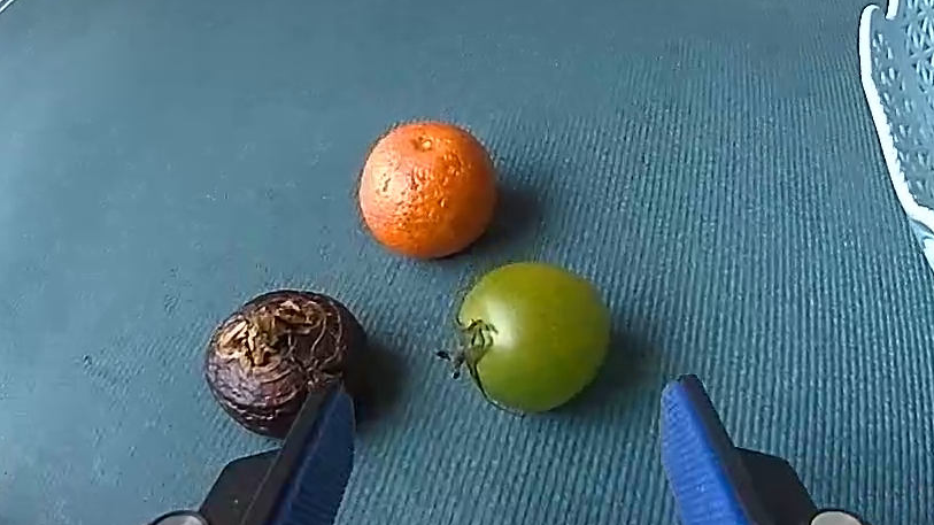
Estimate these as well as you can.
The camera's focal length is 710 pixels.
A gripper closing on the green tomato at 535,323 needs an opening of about three centimetres.
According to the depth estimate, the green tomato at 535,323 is fifteen centimetres from the camera.
